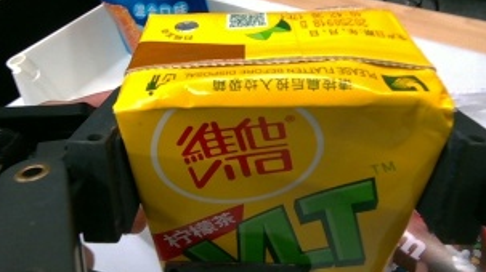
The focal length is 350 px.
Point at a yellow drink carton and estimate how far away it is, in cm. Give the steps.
Pixel: (283, 143)
Edges: (125, 144), (445, 144)
Apparent span = 445 - 125 = 320 px
Real span ≈ 6.5 cm
Depth = focal length * real span / apparent span = 350 * 6.5 / 320 = 7.1 cm
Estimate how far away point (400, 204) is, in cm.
7.7
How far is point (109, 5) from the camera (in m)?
0.365
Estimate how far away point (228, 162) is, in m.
0.073
